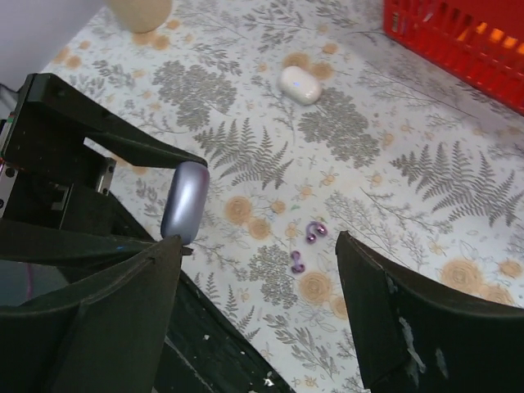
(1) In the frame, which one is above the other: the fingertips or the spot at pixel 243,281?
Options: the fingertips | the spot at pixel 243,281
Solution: the fingertips
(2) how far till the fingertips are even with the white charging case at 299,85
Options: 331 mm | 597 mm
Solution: 331 mm
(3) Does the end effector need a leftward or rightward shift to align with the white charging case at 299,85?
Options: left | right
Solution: right
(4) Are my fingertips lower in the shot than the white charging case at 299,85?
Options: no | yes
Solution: yes
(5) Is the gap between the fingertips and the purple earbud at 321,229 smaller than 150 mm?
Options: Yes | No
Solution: No
